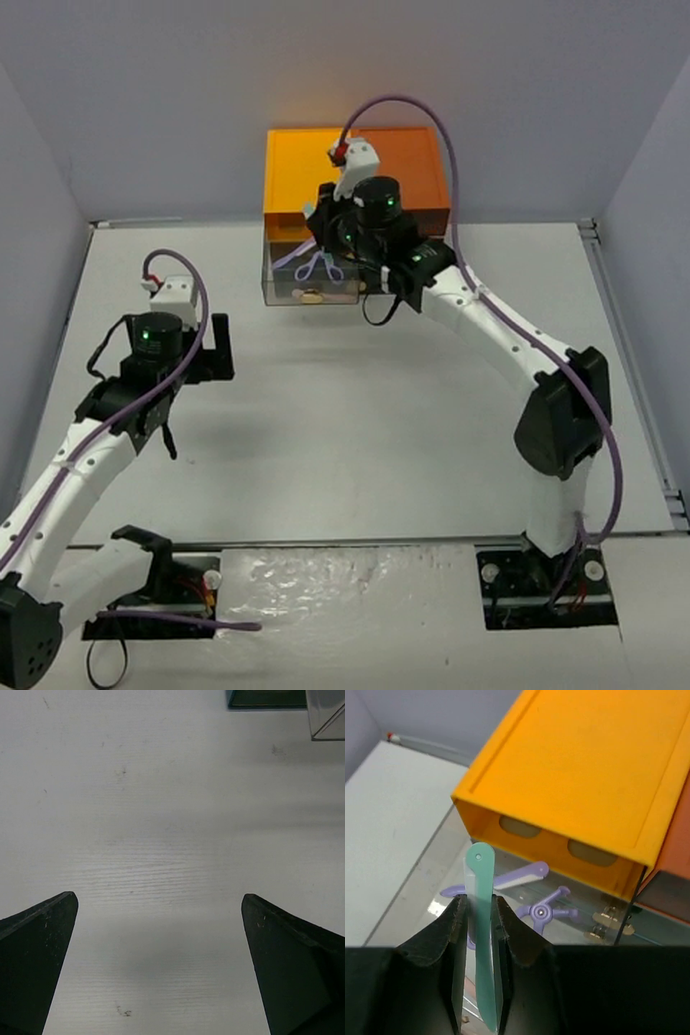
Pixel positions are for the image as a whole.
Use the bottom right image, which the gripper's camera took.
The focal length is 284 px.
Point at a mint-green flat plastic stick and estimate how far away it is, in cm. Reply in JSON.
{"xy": [482, 883], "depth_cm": 14.7}
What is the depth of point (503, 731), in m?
0.262
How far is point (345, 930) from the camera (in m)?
0.471
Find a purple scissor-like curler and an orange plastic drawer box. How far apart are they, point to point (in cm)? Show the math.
Purple scissor-like curler: at (539, 909), depth ≈ 23.9 cm
Orange plastic drawer box: at (589, 783), depth ≈ 22.2 cm
Gap across the image ≈ 10.8 cm
Depth gap = 23.9 - 22.2 = 1.7 cm
Total distance = √(gap across the image² + depth gap²) = √(10.8² + 1.7²) = 10.9 cm
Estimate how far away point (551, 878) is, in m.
0.293
